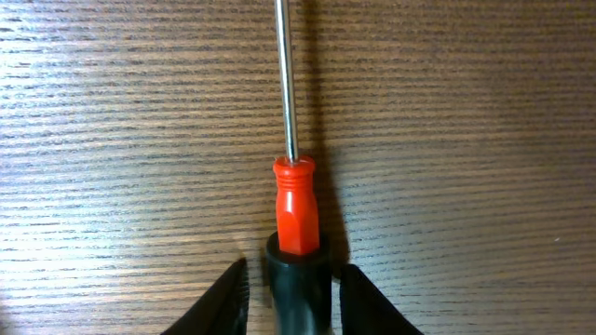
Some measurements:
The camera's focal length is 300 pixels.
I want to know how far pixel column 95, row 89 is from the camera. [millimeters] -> ~73 mm.
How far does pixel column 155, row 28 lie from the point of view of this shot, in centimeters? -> ~6.9 cm.
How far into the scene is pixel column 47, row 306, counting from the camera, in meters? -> ~0.097 m.
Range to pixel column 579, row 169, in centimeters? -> ~9.2 cm.
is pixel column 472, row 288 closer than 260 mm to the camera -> Yes.
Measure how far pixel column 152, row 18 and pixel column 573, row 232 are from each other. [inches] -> ~5.6 in.
